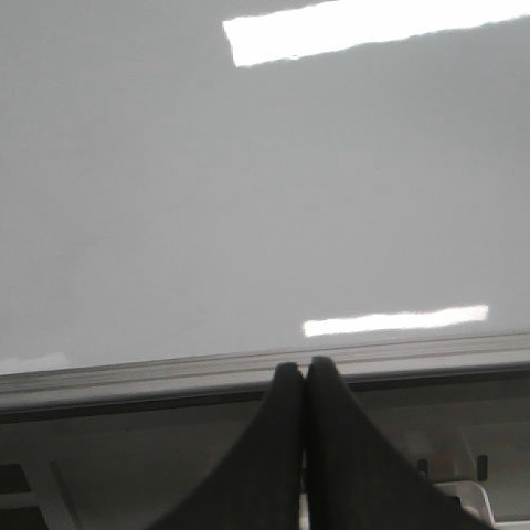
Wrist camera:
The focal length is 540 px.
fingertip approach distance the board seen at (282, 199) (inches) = 8.0
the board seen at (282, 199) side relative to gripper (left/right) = left
